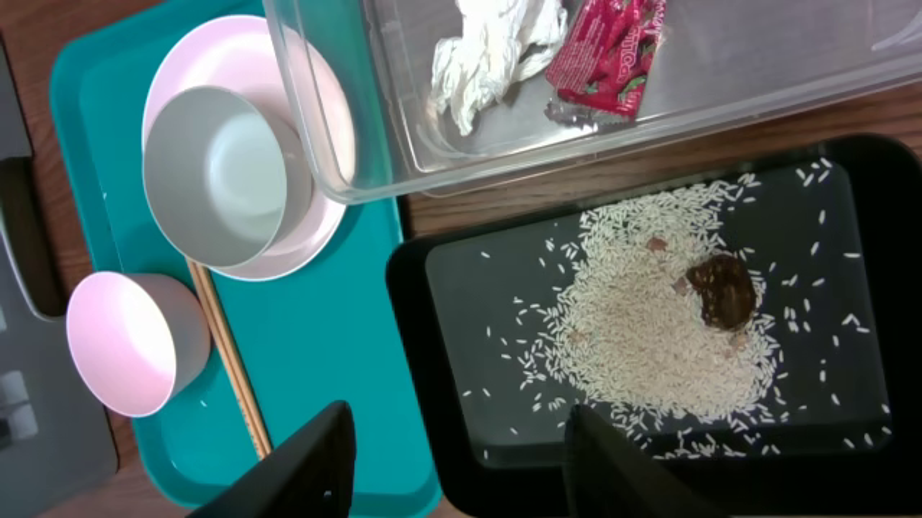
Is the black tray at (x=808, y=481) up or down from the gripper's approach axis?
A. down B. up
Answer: A.
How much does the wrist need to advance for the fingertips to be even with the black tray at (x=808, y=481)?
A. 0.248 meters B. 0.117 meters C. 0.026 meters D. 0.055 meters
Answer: B.
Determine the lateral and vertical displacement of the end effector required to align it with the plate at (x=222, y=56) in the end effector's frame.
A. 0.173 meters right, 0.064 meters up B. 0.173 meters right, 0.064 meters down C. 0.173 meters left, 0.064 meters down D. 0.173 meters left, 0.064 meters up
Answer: D.
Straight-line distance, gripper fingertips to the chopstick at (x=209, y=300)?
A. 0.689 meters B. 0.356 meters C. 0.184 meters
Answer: B.
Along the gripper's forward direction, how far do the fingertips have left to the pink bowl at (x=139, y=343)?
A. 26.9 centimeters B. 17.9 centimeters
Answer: A.
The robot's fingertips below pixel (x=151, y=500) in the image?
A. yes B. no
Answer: B.
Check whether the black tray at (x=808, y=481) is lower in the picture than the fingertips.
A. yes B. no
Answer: A.
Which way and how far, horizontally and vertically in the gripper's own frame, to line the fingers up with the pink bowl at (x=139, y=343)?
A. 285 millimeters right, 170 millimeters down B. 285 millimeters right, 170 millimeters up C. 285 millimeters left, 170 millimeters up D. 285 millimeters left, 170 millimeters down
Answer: D.
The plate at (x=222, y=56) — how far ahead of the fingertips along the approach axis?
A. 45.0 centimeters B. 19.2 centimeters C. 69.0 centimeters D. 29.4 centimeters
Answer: D.
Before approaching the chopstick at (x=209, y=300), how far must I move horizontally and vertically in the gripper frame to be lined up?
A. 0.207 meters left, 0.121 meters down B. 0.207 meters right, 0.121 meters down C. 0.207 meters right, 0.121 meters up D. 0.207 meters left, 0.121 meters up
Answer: A.
